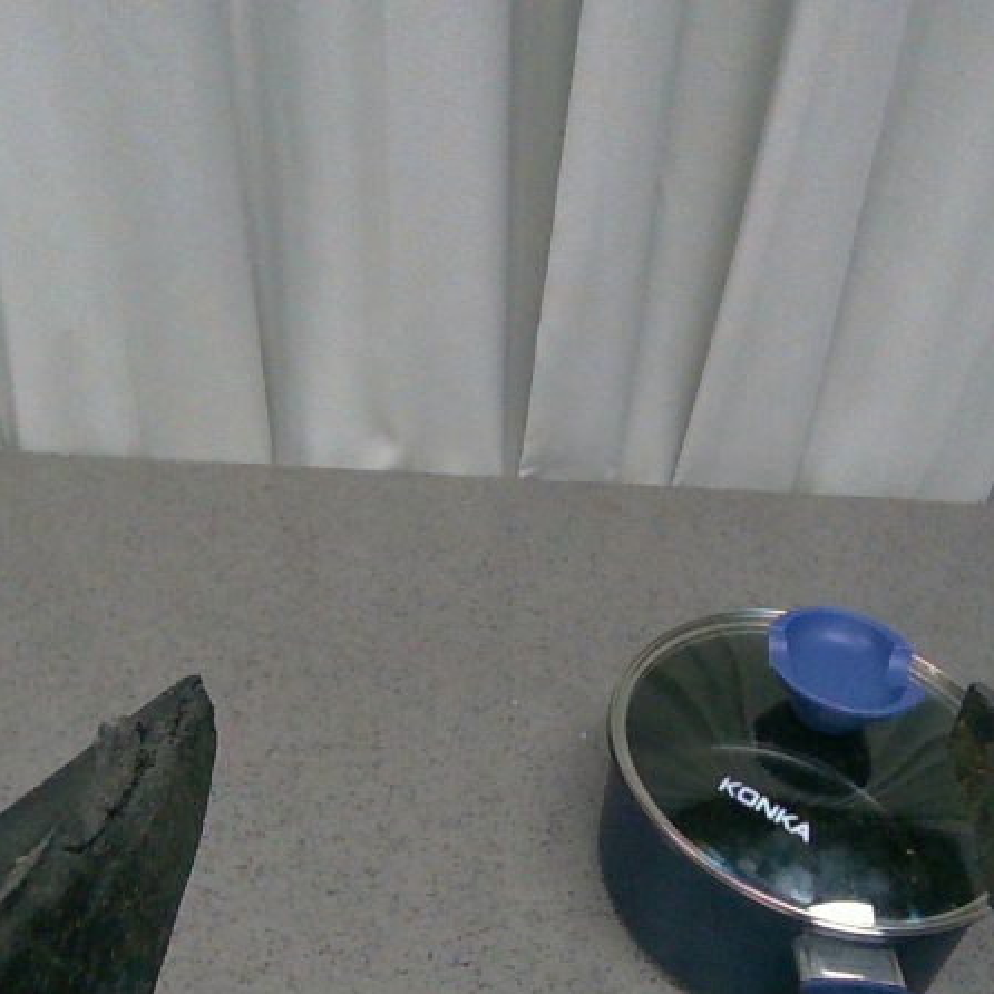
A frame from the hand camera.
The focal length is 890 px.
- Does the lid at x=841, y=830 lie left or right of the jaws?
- right
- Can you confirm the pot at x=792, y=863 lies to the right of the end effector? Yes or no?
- yes
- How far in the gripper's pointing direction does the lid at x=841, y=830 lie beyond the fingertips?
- 6.0 inches
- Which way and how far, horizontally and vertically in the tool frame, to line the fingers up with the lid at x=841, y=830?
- right by 4.6 inches, down by 7.4 inches
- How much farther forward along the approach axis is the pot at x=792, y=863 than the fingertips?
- 5.4 inches
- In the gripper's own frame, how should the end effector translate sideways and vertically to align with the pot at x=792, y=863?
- right by 3.7 inches, down by 7.3 inches
